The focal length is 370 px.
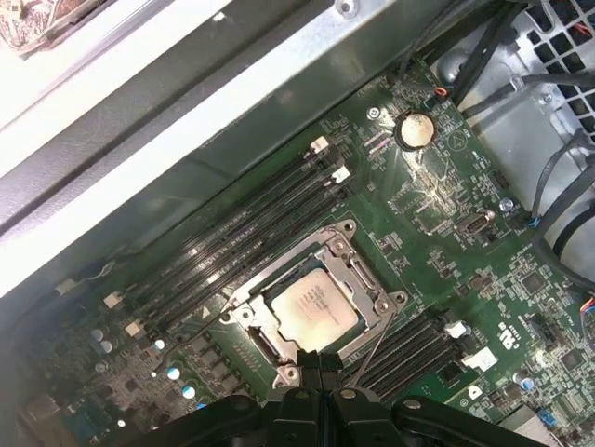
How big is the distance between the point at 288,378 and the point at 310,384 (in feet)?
0.354

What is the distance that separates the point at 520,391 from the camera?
240 millimetres

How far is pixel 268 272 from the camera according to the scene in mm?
228

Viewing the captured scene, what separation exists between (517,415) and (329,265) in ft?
0.522

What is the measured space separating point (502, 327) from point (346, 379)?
107 mm

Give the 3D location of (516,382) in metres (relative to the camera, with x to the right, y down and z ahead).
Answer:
(0.144, 0.102, 0.240)

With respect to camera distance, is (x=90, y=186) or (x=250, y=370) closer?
(x=90, y=186)

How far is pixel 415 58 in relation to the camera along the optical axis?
0.728 ft

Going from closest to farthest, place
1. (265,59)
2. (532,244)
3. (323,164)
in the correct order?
(265,59) < (323,164) < (532,244)

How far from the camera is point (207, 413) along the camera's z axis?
10.2 cm

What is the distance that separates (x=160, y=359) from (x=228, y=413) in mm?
149

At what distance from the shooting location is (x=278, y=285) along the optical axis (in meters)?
0.227

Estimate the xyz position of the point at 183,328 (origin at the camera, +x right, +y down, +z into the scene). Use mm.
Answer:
(-72, 63, 231)

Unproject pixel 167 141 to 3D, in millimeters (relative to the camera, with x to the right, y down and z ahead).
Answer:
(-27, -18, 75)

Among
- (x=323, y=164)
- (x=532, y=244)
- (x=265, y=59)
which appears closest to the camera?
(x=265, y=59)

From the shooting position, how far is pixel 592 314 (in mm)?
239

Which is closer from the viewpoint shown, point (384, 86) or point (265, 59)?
point (265, 59)

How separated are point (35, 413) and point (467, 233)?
0.277 metres

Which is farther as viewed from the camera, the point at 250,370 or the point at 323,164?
the point at 250,370

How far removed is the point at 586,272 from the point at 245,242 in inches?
9.17

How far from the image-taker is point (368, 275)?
226mm

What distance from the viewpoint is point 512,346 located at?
0.238m

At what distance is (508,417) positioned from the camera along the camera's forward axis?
240mm
